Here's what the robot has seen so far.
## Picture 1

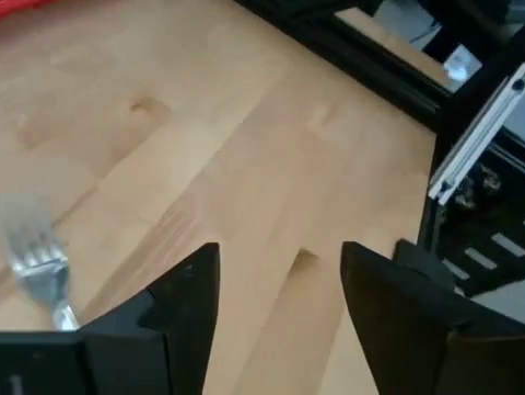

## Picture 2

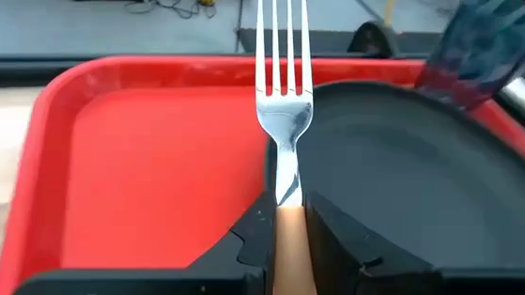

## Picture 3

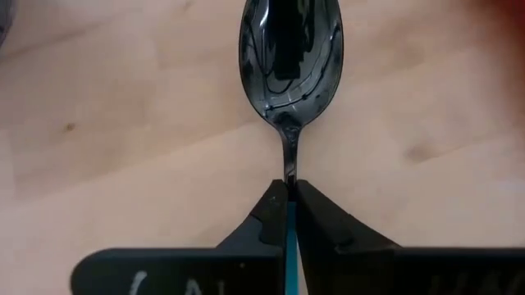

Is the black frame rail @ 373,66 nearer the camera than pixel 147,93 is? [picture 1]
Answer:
No.
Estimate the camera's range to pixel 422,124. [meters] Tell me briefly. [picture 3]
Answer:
The photo places pixel 422,124 at a depth of 0.121 meters.
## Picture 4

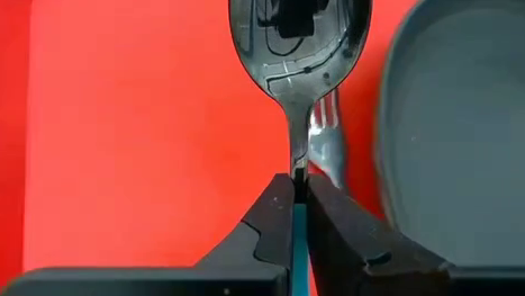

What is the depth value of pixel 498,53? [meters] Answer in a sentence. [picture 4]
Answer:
Seen from the camera, pixel 498,53 lies at a depth of 0.191 meters.
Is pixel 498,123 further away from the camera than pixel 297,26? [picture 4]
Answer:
Yes.
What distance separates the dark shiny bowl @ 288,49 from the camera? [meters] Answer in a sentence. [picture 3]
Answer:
From where the picture was taken, the dark shiny bowl @ 288,49 is about 0.106 meters away.
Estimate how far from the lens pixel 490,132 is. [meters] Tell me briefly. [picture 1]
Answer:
The range from the camera to pixel 490,132 is 0.358 meters.
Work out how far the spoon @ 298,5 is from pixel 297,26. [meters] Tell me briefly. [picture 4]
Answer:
Going straight from the spoon @ 298,5 to pixel 297,26 covers 0.006 meters.
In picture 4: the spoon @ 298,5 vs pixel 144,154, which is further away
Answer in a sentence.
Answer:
Given the spoon @ 298,5 and pixel 144,154, the farther one from the lens is pixel 144,154.
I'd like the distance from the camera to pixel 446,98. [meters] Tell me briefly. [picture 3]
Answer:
The depth at pixel 446,98 is 0.122 meters.
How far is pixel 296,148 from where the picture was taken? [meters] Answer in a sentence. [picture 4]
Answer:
The estimated depth of pixel 296,148 from the camera is 0.108 meters.
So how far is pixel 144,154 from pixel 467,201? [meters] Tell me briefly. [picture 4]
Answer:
The Euclidean distance from pixel 144,154 to pixel 467,201 measures 0.144 meters.
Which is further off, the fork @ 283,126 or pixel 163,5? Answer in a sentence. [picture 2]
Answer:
Between pixel 163,5 and the fork @ 283,126, the one that lies farther from the camera is pixel 163,5.
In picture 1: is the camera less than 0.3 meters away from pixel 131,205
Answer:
Yes.
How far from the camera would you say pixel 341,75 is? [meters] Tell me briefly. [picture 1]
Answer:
Pixel 341,75 is at a depth of 0.421 meters.
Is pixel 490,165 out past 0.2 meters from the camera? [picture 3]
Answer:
No.
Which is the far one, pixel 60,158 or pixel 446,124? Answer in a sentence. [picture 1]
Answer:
Depth comparison of pixel 60,158 and pixel 446,124: the farther is pixel 446,124.
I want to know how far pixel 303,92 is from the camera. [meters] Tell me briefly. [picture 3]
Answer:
The z-distance from the camera to pixel 303,92 is 0.108 meters.
